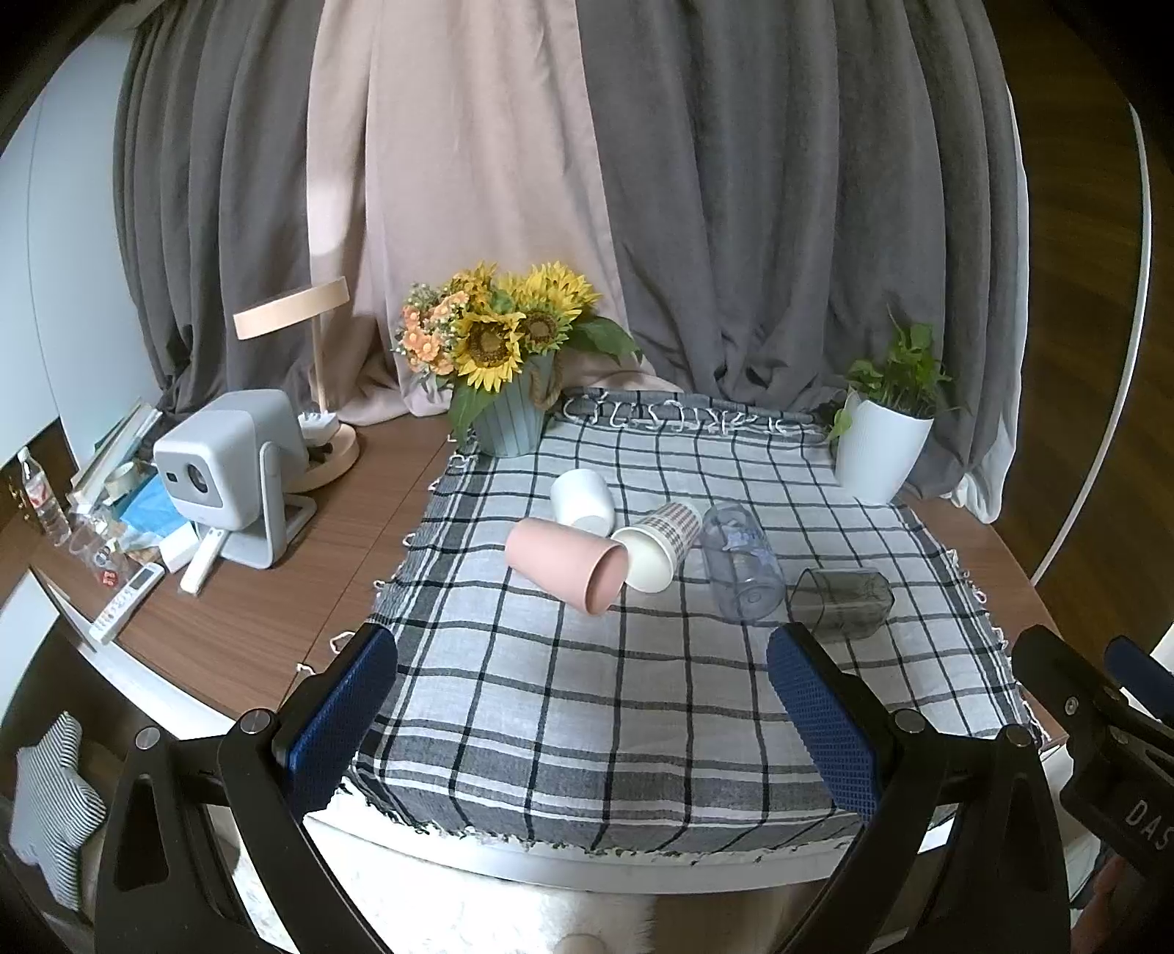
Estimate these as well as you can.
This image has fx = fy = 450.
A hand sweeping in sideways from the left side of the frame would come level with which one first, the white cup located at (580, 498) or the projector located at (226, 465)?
the projector
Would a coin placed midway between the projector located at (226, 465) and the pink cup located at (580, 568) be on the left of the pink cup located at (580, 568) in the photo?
yes
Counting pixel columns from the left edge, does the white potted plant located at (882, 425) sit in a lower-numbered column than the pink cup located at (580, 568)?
no
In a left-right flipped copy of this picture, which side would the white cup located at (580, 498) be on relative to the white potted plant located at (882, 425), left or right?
right
